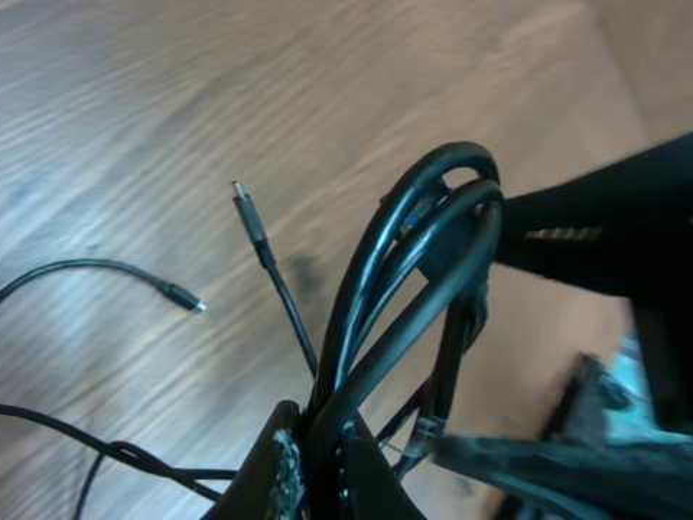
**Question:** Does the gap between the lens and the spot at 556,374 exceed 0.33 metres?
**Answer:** Yes.

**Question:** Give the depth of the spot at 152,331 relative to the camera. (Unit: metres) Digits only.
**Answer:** 0.314

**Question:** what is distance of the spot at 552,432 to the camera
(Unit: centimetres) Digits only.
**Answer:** 53.1

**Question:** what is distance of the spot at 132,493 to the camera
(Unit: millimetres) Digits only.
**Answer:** 295

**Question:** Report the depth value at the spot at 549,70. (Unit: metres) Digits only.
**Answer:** 0.629

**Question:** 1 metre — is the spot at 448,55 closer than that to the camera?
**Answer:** Yes.

